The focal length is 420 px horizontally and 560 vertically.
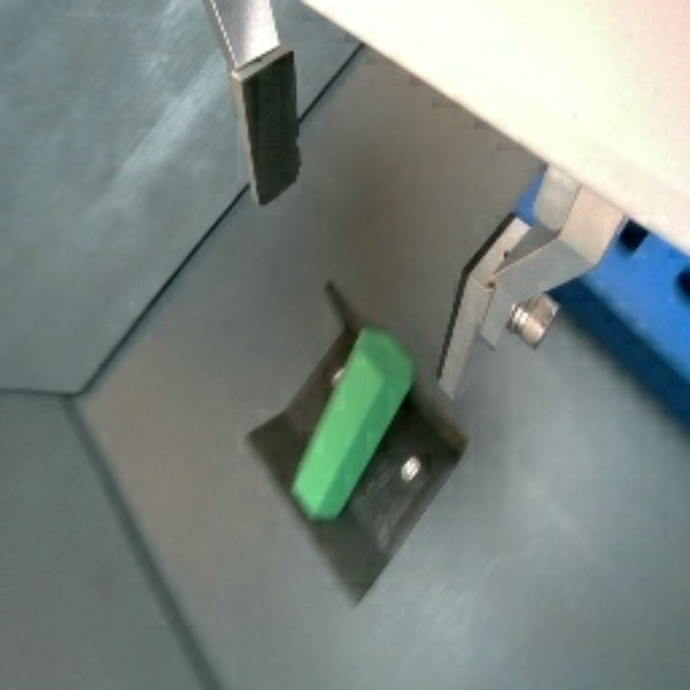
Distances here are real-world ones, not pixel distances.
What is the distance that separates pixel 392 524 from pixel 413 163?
233 millimetres

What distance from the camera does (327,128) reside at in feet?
1.32

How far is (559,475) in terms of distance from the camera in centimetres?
29.8

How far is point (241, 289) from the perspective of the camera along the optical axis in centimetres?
38.6

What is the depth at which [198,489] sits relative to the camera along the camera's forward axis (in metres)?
0.35

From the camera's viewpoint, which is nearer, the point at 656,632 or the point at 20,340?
the point at 656,632

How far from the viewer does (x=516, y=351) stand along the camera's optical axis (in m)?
0.32

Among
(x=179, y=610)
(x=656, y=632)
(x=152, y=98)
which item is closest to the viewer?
(x=656, y=632)

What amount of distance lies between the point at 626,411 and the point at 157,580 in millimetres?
374

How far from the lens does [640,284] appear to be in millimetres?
267

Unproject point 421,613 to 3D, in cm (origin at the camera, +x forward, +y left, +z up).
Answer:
(29.8, -6.0, -14.4)

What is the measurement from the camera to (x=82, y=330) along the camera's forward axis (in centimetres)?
38.5

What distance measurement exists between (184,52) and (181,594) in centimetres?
34.4

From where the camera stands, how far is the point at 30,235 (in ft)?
1.18

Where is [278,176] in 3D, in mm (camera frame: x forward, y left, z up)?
(162, 23, 49)

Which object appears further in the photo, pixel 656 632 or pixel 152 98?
pixel 152 98

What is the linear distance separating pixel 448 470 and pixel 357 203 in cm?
19.1

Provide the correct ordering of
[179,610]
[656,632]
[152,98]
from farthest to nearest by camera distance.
[152,98] > [179,610] > [656,632]

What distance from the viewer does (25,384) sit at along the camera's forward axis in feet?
1.25

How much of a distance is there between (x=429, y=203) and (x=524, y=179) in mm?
79

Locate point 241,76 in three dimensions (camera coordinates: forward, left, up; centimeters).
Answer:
(13.6, 3.1, 6.5)

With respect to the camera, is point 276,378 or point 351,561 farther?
point 276,378

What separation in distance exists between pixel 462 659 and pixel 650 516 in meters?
0.15
